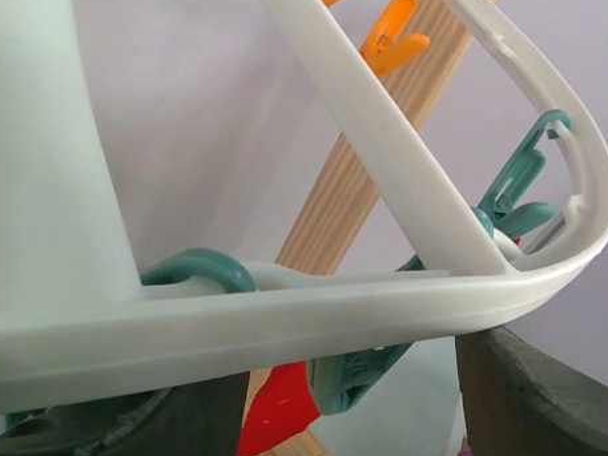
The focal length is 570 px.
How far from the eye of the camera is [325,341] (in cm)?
10.5

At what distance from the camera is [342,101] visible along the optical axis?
0.161 metres

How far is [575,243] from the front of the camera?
151 millimetres

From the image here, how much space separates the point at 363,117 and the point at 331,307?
70 millimetres

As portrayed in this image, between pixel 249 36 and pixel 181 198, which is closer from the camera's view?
pixel 249 36

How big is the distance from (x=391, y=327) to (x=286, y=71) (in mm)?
463

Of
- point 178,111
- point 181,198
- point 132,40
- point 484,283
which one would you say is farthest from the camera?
point 181,198

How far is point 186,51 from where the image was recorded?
0.504 metres

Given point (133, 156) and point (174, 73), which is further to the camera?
point (133, 156)

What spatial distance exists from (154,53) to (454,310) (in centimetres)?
44.5

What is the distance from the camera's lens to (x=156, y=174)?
58.9cm

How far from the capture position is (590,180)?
0.179m

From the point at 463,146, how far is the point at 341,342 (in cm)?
59.8

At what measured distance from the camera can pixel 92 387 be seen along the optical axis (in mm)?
91

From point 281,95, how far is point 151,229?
0.209 metres

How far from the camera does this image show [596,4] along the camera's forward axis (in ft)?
1.882

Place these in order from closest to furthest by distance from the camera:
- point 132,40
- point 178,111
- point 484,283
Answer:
point 484,283
point 132,40
point 178,111

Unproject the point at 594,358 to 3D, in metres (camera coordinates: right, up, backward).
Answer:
(0.404, -0.182, -0.753)

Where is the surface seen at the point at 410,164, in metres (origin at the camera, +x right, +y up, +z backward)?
(0.027, 0.016, -0.143)

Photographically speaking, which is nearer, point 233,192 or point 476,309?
point 476,309

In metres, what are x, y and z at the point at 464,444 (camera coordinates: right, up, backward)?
(0.156, -0.210, -0.532)

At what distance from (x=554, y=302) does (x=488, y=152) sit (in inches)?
11.50

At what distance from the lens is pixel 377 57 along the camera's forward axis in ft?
1.013
